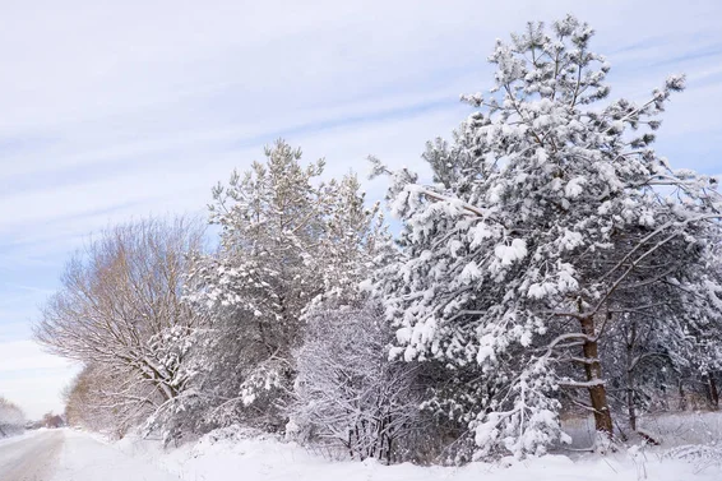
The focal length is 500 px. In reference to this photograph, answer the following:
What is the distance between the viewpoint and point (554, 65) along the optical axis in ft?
35.0

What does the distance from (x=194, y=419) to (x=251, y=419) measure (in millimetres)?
2889

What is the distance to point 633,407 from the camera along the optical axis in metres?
12.8

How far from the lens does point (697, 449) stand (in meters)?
7.05

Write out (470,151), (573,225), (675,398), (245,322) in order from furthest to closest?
1. (675,398)
2. (245,322)
3. (470,151)
4. (573,225)

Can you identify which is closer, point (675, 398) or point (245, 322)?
point (245, 322)

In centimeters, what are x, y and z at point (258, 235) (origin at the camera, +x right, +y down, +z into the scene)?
(-386, -19, 1891)

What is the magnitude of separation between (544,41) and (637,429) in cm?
1000

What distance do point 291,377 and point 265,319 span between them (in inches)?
85.3

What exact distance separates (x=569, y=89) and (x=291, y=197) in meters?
12.6

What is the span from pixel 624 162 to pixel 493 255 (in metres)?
3.02

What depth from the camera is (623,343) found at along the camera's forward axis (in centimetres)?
1396

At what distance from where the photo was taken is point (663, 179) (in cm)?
942

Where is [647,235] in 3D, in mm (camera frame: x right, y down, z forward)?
(5198, -93, 9197)

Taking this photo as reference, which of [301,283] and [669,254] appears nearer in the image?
[669,254]

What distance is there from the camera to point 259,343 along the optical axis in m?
17.7

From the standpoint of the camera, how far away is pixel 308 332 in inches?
572

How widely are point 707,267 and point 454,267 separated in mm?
4415

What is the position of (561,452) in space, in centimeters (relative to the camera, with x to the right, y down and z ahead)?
(455, 480, 1152)

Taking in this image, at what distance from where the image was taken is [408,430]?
11.9m

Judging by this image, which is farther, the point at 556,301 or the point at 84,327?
the point at 84,327

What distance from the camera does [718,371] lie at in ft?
75.6

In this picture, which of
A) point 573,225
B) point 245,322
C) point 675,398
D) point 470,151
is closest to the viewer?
point 573,225
